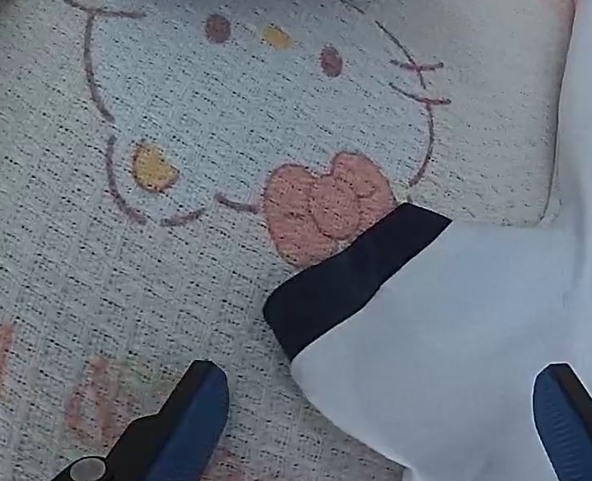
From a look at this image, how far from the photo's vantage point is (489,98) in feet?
0.659

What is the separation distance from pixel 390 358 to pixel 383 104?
0.294 feet

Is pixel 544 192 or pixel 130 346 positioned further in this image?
pixel 544 192

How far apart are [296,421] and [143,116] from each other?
9.4 centimetres

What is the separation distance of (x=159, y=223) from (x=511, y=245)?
0.405 ft

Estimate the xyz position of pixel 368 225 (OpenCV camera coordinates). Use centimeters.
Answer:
(2.3, -0.5, 15.8)

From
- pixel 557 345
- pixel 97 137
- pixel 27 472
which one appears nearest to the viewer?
pixel 27 472

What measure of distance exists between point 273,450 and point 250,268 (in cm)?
5.0

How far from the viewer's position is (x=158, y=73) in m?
0.142

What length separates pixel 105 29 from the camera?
13.8 cm

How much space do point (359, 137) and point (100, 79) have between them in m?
0.086

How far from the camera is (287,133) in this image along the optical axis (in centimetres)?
15.5

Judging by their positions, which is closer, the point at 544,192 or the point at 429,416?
the point at 429,416

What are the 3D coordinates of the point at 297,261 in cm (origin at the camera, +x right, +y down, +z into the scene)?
(0.0, 0.6, 14.5)

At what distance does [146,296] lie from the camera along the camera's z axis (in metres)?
0.126

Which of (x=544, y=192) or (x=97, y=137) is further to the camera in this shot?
(x=544, y=192)

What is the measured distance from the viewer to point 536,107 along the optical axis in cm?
21.6

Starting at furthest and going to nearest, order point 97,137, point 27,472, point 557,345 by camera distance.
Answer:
point 557,345
point 97,137
point 27,472

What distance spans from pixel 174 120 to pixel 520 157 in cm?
14.6

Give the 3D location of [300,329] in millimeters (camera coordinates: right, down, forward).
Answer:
(1, 24, 134)

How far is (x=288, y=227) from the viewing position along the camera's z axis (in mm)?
147

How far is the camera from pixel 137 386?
119 mm

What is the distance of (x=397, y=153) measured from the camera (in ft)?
0.562
